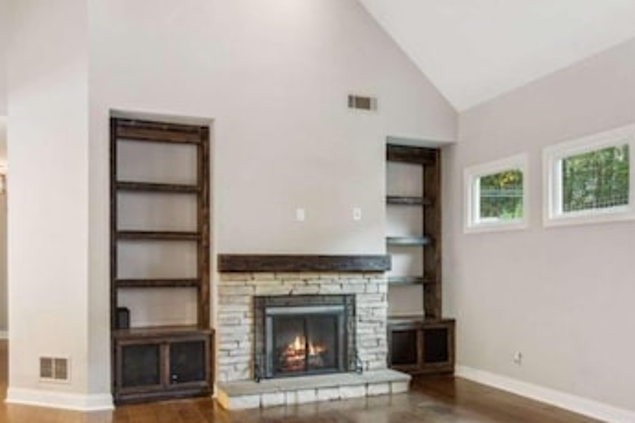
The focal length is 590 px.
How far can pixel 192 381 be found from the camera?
224 inches

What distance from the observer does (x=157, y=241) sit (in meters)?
6.17

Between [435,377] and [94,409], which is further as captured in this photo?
[435,377]

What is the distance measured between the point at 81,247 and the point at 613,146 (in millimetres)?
4727

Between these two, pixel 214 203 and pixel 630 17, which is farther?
pixel 214 203

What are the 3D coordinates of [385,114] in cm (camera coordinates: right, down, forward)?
(77, -105, 661)

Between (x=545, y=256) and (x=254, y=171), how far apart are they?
298 centimetres

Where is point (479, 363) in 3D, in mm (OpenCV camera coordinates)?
(1813, 1700, 6310)

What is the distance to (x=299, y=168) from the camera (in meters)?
6.22

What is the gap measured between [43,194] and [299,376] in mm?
2956

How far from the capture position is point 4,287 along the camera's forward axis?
10.7 metres

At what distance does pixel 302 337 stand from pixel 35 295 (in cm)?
254

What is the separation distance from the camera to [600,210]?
16.2 ft

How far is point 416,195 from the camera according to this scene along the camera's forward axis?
287 inches

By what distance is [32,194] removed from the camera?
5528 millimetres

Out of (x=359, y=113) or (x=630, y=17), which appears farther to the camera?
(x=359, y=113)

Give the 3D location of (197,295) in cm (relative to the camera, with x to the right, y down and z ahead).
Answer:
(-126, 90, 621)

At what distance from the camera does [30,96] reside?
18.4ft

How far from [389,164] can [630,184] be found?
10.1 ft

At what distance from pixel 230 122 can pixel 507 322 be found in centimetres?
349

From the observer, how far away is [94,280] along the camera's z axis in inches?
213

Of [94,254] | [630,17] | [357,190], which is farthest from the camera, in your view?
[357,190]

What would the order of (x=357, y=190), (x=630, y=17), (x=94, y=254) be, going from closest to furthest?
(x=630, y=17) < (x=94, y=254) < (x=357, y=190)
